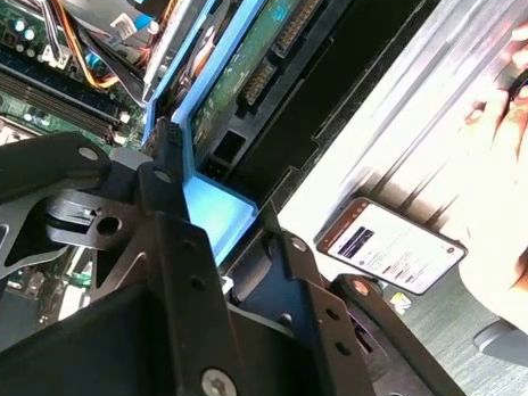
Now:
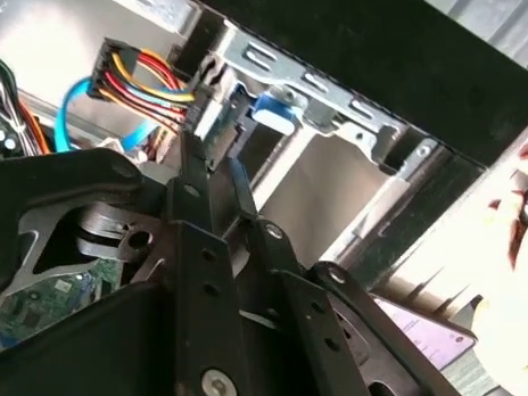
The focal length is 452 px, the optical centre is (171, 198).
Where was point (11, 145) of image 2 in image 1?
[31, 35]
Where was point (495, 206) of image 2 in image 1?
[481, 108]
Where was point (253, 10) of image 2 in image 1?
out of view
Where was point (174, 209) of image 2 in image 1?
on the gripper
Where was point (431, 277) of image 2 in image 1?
[424, 184]
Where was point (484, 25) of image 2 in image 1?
out of view
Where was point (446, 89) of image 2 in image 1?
out of view
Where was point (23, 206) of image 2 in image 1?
on the gripper
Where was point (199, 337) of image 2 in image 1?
on the gripper
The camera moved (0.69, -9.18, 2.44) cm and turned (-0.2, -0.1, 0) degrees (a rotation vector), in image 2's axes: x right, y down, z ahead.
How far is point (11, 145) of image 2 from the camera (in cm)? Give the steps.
Same point in image 1: (31, 35)
Lens distortion: small
With the camera's turn undone = (31, 35) rotated by (0.2, 0.1, 0) degrees = (32, 33)
Parallax in y = 33 - 145 = -112 px
Pixels from centre = 33 - 198 = -165 px
Depth = (focal length * move down - pixels from centre * move ahead) / parallax = (452 * (-9.18) - (-165) * 2.44) / (-112) = (-4149.36 - (-402.6)) / (-112) = -3746.76 / (-112) = 33.5 cm
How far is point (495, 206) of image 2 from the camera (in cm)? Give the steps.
Same point in image 1: (481, 108)
Lens distortion: small
With the camera's turn undone = (481, 108) rotated by (0.2, 0.1, 0) degrees = (482, 106)
Parallax in y = 106 - 206 = -100 px
Pixels from centre = 106 - 198 = -92 px
Depth = (focal length * move down - pixels from centre * move ahead) / parallax = (452 * (-9.18) - (-92) * 2.44) / (-100) = (-4149.36 - (-224.48)) / (-100) = -3924.88 / (-100) = 39.2 cm
